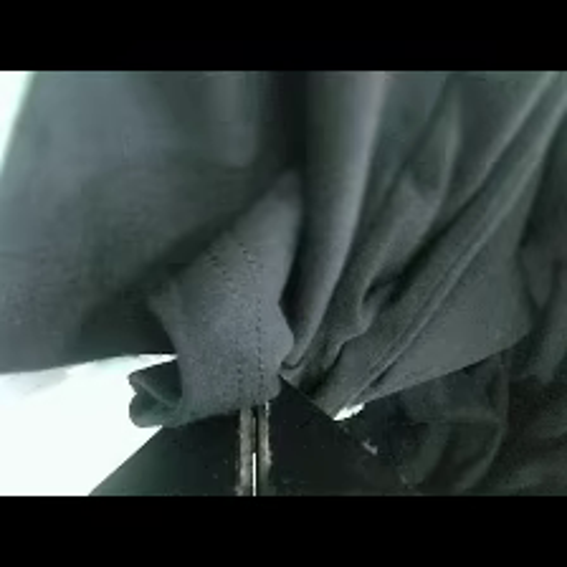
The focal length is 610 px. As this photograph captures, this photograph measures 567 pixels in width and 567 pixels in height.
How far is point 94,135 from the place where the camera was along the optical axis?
0.366ft

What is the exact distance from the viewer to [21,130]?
0.340 ft

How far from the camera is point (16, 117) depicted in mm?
102

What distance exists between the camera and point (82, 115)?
108 millimetres

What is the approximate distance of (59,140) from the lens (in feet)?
0.356

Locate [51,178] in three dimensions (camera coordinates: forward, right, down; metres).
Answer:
(0.112, -0.039, -0.021)

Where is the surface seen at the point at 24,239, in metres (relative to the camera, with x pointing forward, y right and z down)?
(0.116, -0.046, -0.010)

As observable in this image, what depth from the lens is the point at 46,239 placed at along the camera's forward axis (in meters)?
0.119

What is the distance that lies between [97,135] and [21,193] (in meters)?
0.017

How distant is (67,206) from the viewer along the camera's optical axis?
118 mm

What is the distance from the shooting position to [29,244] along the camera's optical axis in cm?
11.7

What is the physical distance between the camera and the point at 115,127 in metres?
0.113

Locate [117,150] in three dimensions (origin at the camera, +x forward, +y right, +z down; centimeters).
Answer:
(11.6, -2.8, -2.7)
